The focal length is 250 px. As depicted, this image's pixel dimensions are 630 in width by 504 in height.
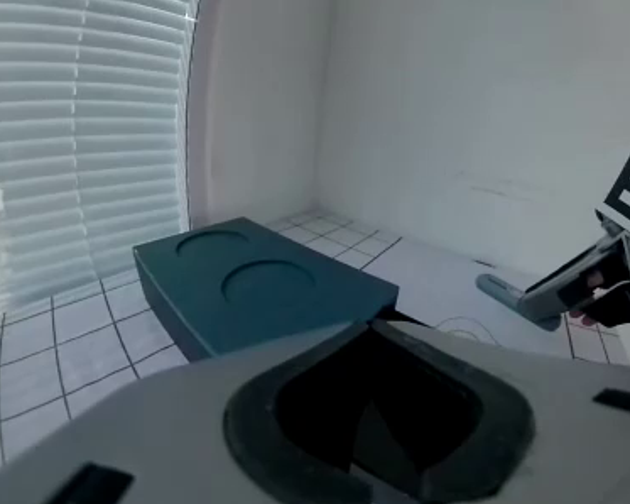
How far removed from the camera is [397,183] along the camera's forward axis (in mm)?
461

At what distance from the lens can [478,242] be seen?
1.290ft

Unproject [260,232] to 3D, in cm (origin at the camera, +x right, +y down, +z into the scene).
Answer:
(-6.7, -2.3, 31.8)

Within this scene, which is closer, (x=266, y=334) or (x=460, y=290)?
(x=266, y=334)

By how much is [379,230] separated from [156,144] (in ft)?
1.395

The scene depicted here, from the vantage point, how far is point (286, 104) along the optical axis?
0.441 meters

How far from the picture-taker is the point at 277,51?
379 millimetres

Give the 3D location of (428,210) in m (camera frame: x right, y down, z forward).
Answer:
(0.210, -0.073, 0.438)

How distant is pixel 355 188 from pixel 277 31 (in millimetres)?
350

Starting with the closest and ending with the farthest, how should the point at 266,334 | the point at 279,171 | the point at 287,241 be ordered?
the point at 266,334, the point at 287,241, the point at 279,171

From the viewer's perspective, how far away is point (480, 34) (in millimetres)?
268

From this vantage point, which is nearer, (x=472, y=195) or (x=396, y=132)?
(x=472, y=195)

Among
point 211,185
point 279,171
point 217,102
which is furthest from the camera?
point 279,171

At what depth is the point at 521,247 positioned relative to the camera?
348mm

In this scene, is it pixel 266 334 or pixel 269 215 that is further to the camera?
pixel 269 215

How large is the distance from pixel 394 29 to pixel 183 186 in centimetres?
47.8

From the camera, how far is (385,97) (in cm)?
41.7

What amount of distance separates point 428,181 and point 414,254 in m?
0.137

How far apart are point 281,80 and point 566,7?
525 millimetres

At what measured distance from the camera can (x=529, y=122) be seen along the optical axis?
27.6 cm

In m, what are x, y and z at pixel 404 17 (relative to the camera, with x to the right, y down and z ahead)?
(0.155, -0.439, 0.334)

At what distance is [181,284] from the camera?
21.3 centimetres

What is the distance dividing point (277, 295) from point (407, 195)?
0.349 m
